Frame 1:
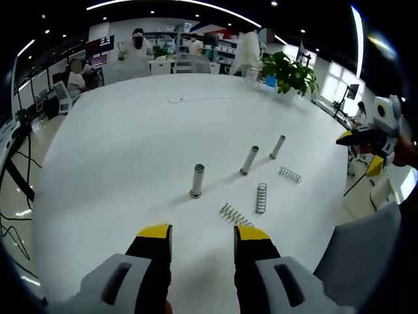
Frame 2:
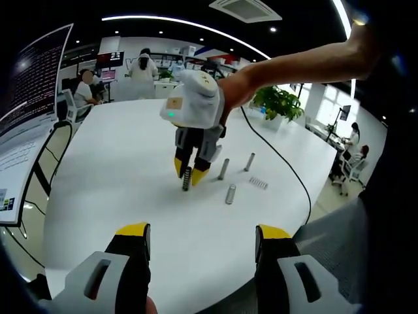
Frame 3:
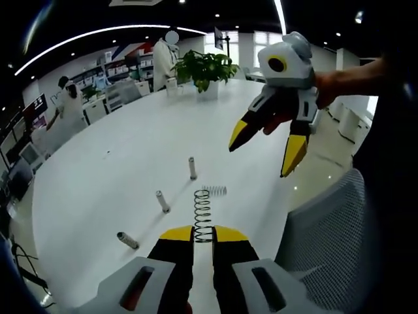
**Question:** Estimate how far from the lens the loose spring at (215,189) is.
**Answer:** 29.5cm

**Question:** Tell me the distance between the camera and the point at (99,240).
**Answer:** 19.4cm

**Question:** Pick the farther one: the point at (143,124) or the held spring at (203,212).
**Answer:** the point at (143,124)

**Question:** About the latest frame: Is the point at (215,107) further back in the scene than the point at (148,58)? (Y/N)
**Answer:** N

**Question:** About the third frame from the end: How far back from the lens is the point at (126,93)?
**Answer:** 49.7cm

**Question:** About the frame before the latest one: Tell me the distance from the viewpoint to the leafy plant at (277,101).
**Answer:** 74.2cm

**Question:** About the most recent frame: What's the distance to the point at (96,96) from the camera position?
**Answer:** 225.1cm

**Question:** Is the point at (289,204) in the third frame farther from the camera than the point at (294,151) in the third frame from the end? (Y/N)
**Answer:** N

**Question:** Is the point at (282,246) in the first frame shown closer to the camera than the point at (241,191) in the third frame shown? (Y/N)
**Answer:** Y

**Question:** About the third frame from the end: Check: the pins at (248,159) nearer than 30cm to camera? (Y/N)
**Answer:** Y

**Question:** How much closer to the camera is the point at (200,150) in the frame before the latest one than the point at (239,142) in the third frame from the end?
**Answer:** 7.8cm

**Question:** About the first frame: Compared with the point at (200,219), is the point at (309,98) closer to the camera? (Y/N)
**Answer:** N

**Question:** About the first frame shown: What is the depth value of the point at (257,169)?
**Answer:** 25.7cm

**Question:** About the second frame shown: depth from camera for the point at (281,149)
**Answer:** 60.5cm

